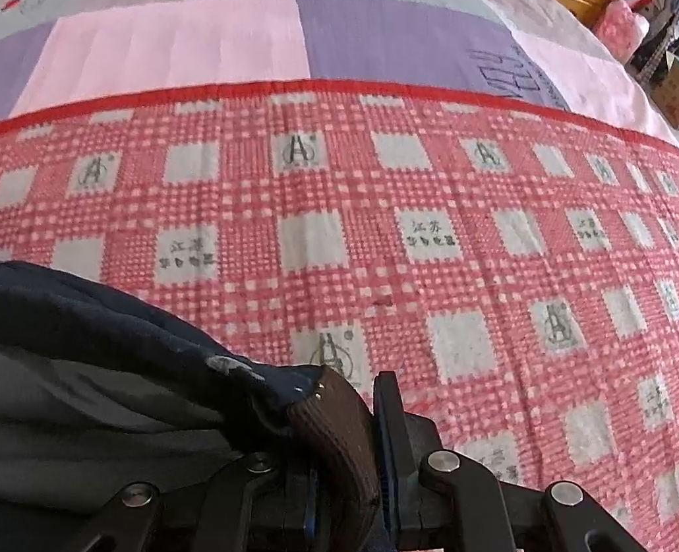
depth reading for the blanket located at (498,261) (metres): 0.239
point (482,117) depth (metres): 0.310
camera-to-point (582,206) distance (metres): 0.281
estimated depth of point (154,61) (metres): 0.296
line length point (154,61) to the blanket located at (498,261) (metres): 0.325
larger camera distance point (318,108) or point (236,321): point (318,108)
